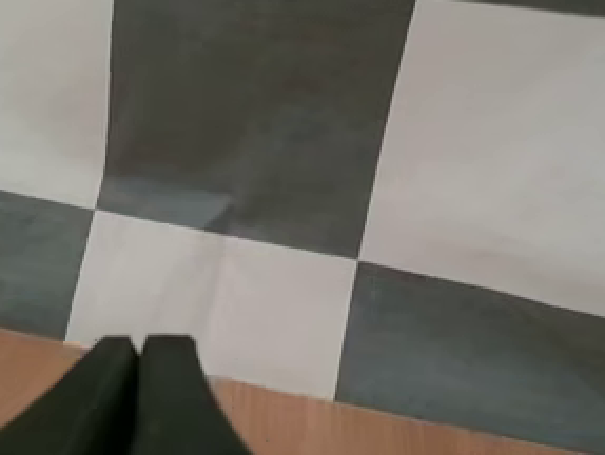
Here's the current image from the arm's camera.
### Are the camera and the surface at (492, 380) separated by more than 20 cm? (Y/N)
Y

### Please report the distance between the lens and the surface at (357, 363).
47.8 cm

### How far is the surface at (603, 333) located from the surface at (357, 363)?
13.5 cm

